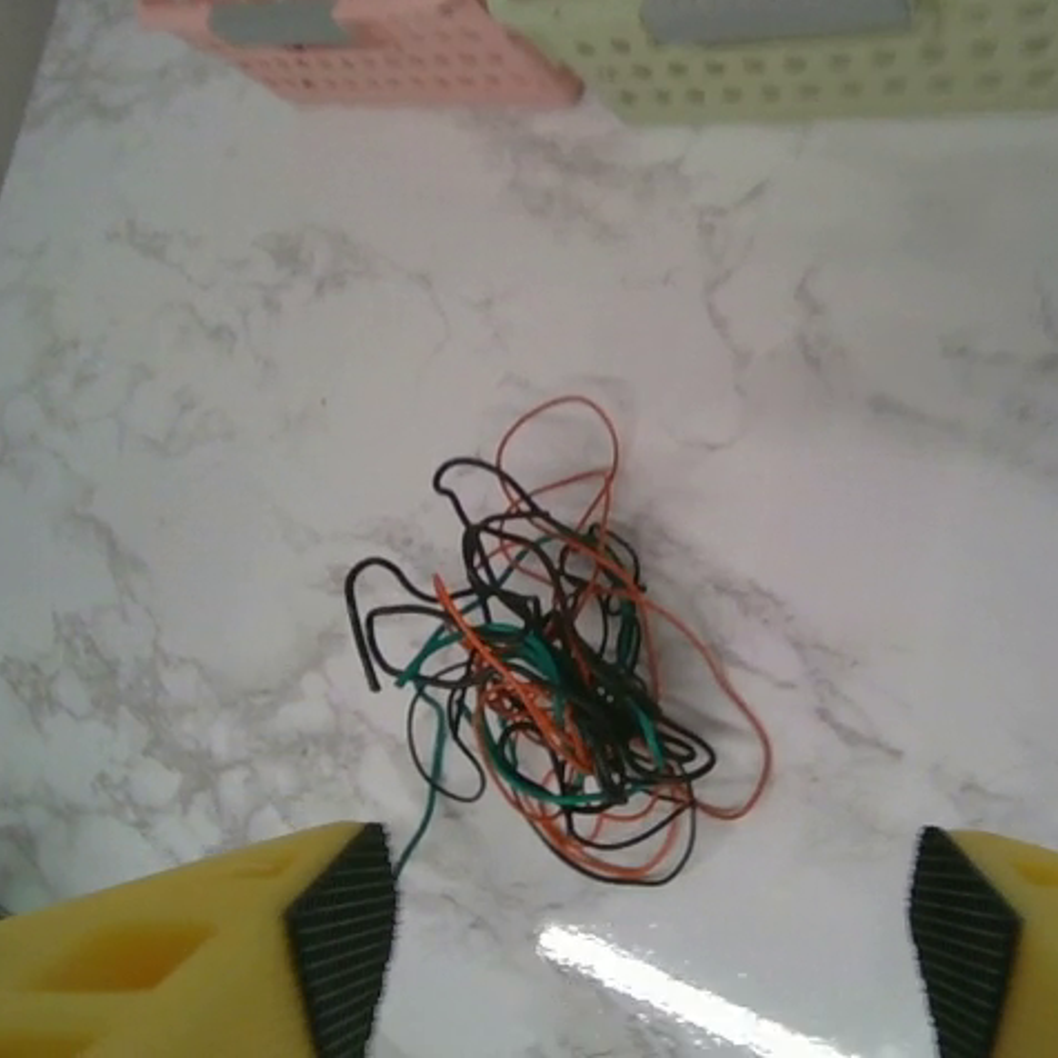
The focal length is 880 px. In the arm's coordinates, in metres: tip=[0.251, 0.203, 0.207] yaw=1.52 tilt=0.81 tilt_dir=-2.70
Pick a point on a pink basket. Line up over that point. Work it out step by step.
Pink basket: pixel (405, 47)
Where the gripper would land: (944, 789)
Error right in the picture ≈ -0.179 m
Error up in the picture ≈ 0.286 m
Picture right, in the arm's axes = (cos(yaw), sin(yaw)) = (cos(1.52), sin(1.52)) = (0.051, 0.999)
Picture up, in the arm's axes = (-sin(yaw), cos(yaw)) = (-0.999, 0.051)
Move = error right * picture right + error up * picture up = -0.179 * (0.051, 0.999) + 0.286 * (-0.999, 0.051) = (-0.295, -0.164) m
New position = tip + move = (0.251, 0.203) + (-0.295, -0.164) = (-0.044, 0.039) m
Distance to move = sqrt((-0.295)^2 + (-0.164)^2) = 0.338 m
Lined up to begin with (within 0.02 m)? 0.338 >= 0.02, so no
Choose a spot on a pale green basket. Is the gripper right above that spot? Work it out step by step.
Pale green basket: pixel (976, 52)
Where the gripper would land: (944, 789)
Error right in the picture ≈ 0.032 m
Error up in the picture ≈ 0.211 m
Picture right, in the arm's axes = (cos(yaw), sin(yaw)) = (cos(1.52), sin(1.52)) = (0.051, 0.999)
Picture up, in the arm's axes = (-sin(yaw), cos(yaw)) = (-0.999, 0.051)
Move = error right * picture right + error up * picture up = 0.032 * (0.051, 0.999) + 0.211 * (-0.999, 0.051) = (-0.209, 0.043) m
New position = tip + move = (0.251, 0.203) + (-0.209, 0.043) = (0.042, 0.246) m
Distance to move = sqrt((-0.209)^2 + 0.043^2) = 0.213 m
Lined up (within 0.02 m)? 0.213 >= 0.02, so no
